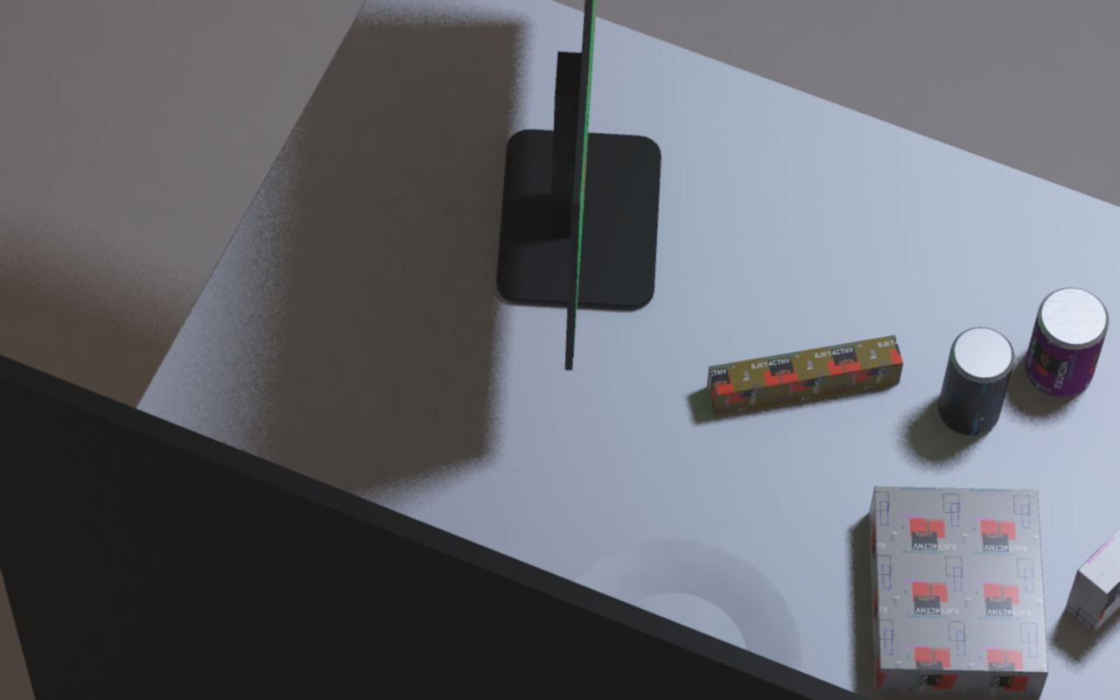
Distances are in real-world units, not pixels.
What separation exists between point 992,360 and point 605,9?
4.929ft

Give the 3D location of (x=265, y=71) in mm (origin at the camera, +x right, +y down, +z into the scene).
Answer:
(-410, -388, 4938)

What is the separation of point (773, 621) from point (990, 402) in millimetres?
323

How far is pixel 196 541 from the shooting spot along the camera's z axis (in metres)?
3.27

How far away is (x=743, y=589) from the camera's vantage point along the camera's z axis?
3.62m

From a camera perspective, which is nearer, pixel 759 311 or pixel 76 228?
pixel 759 311

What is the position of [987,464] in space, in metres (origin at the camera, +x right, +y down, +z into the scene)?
(0.447, 0.119, 3.712)

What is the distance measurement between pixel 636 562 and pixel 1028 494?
407 mm

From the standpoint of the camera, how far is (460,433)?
3719 millimetres

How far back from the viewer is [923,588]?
3.57 metres

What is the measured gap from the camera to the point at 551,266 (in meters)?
3.81

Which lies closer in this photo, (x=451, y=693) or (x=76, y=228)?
(x=451, y=693)

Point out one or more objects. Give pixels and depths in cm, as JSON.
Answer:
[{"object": "can", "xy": [976, 381], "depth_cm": 362.5}]

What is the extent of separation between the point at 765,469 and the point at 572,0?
1456 millimetres

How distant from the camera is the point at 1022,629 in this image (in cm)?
355.3

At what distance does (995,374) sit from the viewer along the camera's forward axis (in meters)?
3.62

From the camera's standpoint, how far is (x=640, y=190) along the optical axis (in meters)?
3.86

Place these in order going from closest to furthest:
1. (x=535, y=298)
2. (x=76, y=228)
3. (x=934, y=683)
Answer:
(x=934, y=683)
(x=535, y=298)
(x=76, y=228)
